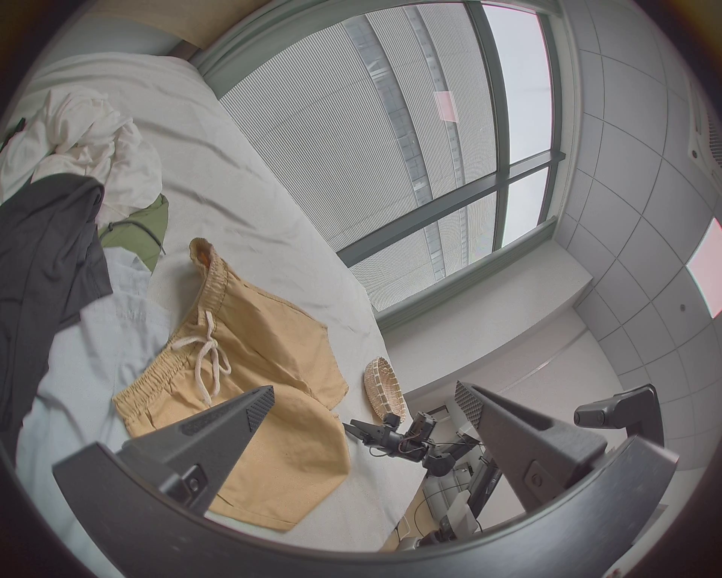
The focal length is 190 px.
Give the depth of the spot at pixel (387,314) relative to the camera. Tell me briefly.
Around 6.7ft.
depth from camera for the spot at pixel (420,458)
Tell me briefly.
1.1ft or so.
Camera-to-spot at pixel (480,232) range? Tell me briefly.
5.9ft or so.
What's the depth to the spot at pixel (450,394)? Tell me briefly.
The camera is 7.3ft from the spot at pixel (450,394).
